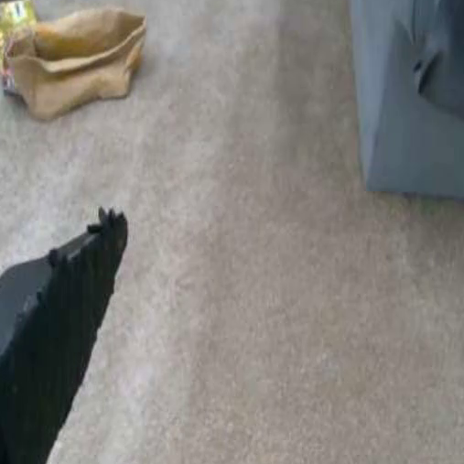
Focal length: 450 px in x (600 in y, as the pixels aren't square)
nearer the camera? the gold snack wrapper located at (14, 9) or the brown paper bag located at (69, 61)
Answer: The brown paper bag
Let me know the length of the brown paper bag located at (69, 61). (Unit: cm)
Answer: 17.4 cm
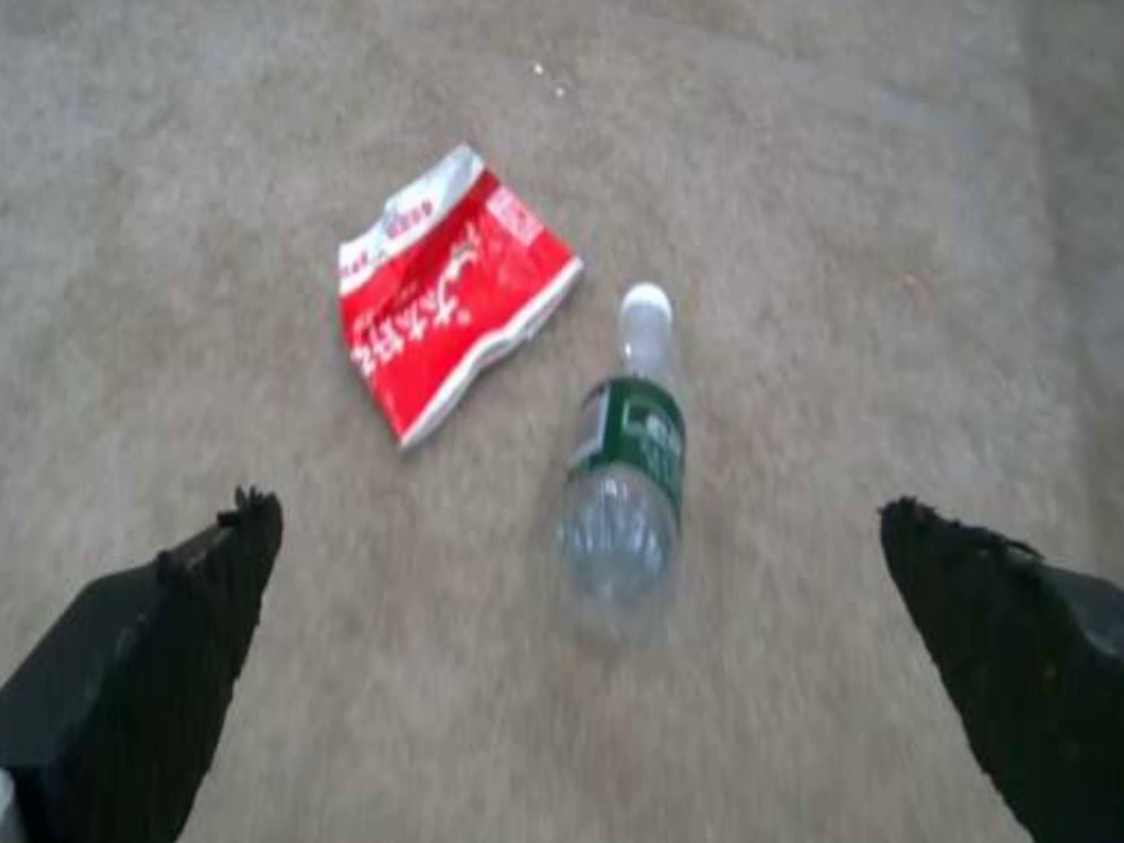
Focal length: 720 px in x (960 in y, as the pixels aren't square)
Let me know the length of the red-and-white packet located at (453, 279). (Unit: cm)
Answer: 14.9 cm
